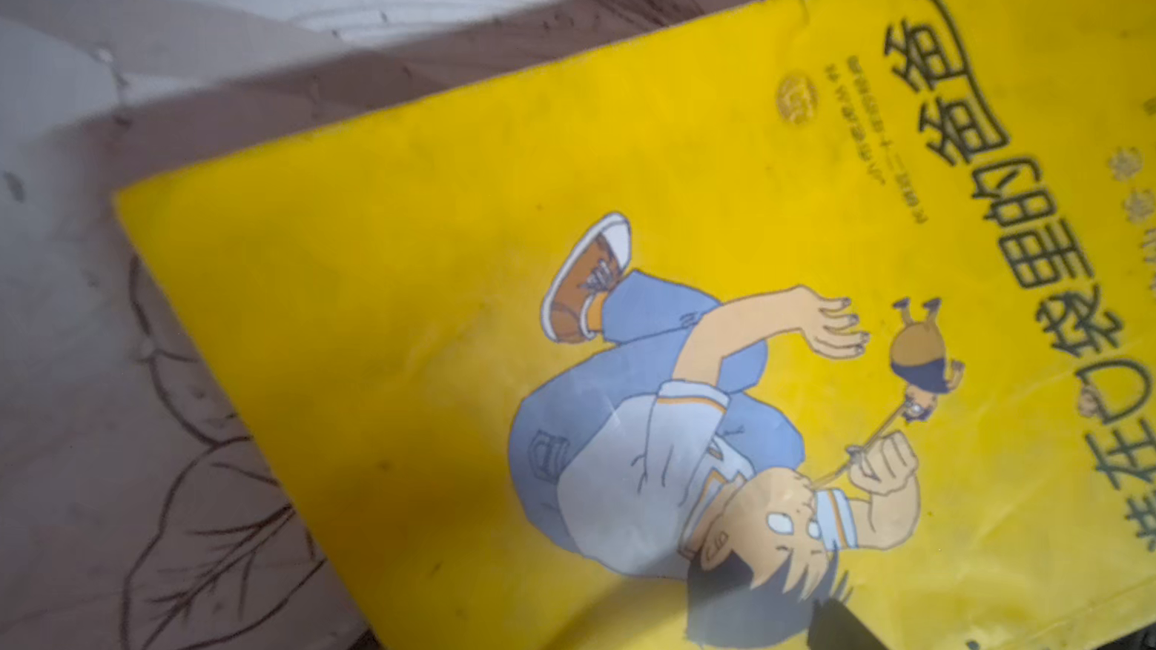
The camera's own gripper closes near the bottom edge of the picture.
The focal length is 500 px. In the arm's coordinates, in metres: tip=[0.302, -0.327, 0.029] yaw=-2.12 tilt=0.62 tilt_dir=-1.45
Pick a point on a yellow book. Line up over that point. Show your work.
Yellow book: pixel (860, 290)
Where the gripper would land: (612, 631)
Error right in the picture ≈ 0.048 m
Error up in the picture ≈ 0.060 m
Picture right, in the arm's axes = (cos(yaw), sin(yaw)) = (cos(-2.12), sin(-2.12)) = (-0.522, -0.853)
Picture up, in the arm's axes = (-sin(yaw), cos(yaw)) = (0.853, -0.522)
Move = error right × picture right + error up × picture up = 0.048 × (-0.522, -0.853) + 0.060 × (0.853, -0.522) = (0.026, -0.072) m
Target = tip + move = (0.302, -0.327) + (0.026, -0.072) = (0.328, -0.399) m
Distance to move = √(0.026² + (-0.072)²) = 0.077 m
Lined up already (within 0.02 m)? 0.077 ≥ 0.02, so no
